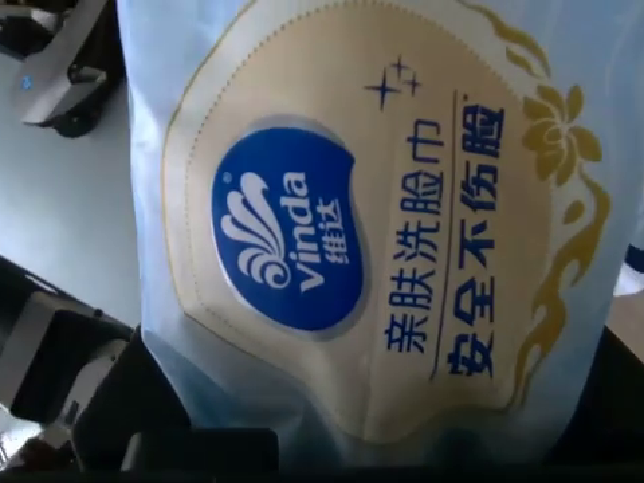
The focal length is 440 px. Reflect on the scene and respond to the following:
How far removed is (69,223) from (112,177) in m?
0.239

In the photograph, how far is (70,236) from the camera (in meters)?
1.441

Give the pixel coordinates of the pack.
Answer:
(407, 227)

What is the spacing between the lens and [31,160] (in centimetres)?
152.8

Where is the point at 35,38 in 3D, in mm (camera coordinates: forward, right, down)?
(1335, -894, -635)

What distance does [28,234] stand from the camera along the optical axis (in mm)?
1527

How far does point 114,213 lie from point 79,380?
37.77 inches

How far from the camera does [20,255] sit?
5.065 feet

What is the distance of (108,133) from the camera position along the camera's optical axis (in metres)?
1.392

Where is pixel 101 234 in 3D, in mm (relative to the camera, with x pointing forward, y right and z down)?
(1387, -707, -25)

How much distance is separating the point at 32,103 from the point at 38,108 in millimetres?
21

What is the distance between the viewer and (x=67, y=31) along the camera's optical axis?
1.315 m

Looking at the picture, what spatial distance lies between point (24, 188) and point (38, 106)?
354mm

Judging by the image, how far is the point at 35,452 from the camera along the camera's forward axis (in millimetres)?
429

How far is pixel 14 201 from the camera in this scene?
5.128 ft
